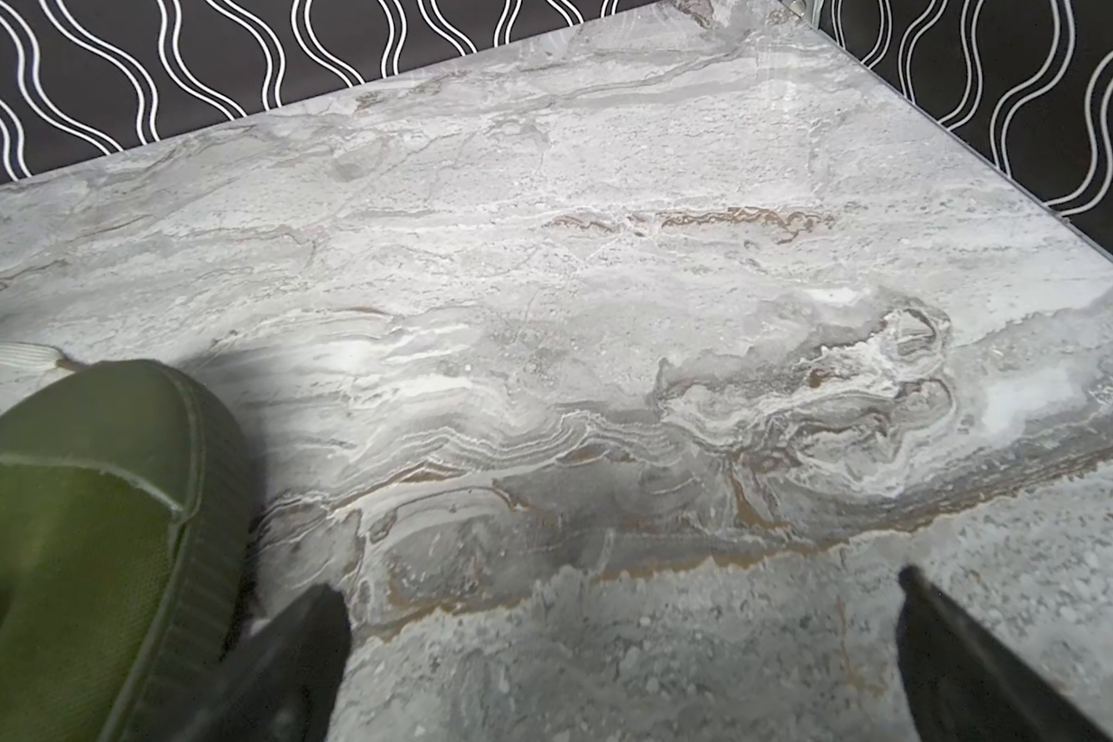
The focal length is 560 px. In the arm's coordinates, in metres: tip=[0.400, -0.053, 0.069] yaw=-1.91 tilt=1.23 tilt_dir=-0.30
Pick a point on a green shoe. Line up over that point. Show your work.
Green shoe: pixel (45, 577)
Spot straight below the gripper: (653, 699)
Offset right in the picture ≈ -0.137 m
Offset up in the picture ≈ 0.015 m
Picture right, in the arm's axes = (cos(yaw), sin(yaw)) = (cos(-1.91), sin(-1.91)) = (-0.333, -0.943)
Picture up, in the arm's axes = (-sin(yaw), cos(yaw)) = (0.943, -0.333)
Move = offset right * picture right + offset up * picture up = -0.137 * (-0.333, -0.943) + 0.015 * (0.943, -0.333) = (0.060, 0.124) m
Goal = tip + move = (0.400, -0.053) + (0.060, 0.124) = (0.460, 0.071) m
Distance to move = sqrt(0.060^2 + 0.124^2) = 0.138 m
Lined up before the move (within 0.02 m)? 0.138 >= 0.02, so no
